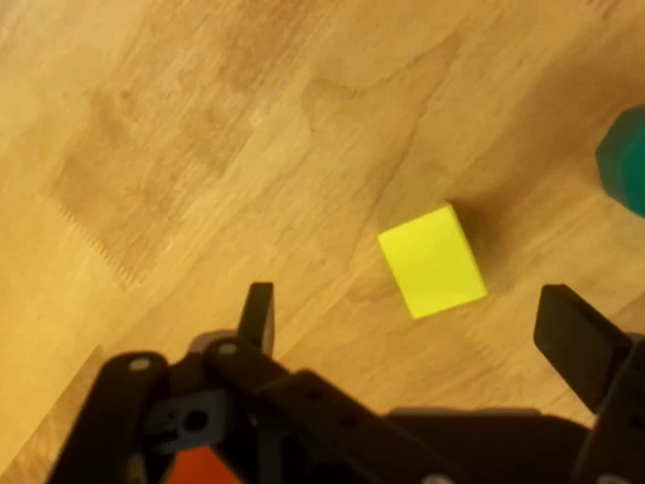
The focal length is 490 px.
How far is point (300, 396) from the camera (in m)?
0.09
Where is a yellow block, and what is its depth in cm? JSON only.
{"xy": [425, 246], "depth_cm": 17.4}
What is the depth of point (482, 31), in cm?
18.0
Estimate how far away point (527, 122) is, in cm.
18.1
